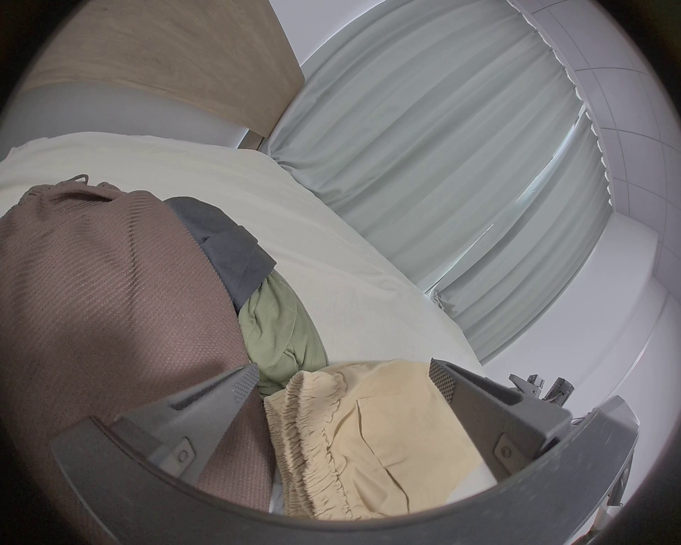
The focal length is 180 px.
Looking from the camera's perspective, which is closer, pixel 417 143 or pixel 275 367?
pixel 275 367

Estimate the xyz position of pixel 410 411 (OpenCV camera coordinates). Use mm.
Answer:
(91, 180, 195)

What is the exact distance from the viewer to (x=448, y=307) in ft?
4.39

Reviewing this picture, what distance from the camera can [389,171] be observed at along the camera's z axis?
3.129ft

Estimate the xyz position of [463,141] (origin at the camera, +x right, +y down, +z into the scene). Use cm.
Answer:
(71.0, -76.0, 79.7)

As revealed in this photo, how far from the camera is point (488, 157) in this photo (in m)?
0.81

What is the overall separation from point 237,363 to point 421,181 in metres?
1.15

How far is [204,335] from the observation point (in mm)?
100

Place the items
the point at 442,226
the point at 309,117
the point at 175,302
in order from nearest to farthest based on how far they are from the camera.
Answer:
the point at 175,302, the point at 309,117, the point at 442,226

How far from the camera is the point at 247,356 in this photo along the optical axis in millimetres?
126

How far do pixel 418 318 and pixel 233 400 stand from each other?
681mm

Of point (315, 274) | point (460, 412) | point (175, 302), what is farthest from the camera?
point (315, 274)

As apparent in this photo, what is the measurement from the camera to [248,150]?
67.4 cm

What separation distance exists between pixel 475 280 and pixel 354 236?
1.01 m

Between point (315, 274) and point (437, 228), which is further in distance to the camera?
point (437, 228)

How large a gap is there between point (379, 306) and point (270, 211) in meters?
0.35

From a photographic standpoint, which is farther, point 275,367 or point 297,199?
point 297,199

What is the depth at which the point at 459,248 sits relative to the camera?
43.85 inches

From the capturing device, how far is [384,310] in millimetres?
465

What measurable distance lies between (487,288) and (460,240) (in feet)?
1.74

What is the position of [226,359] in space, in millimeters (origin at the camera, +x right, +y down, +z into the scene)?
(-77, 58, 105)

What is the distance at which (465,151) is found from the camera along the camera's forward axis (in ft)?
2.70

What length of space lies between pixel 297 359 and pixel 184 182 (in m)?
0.31
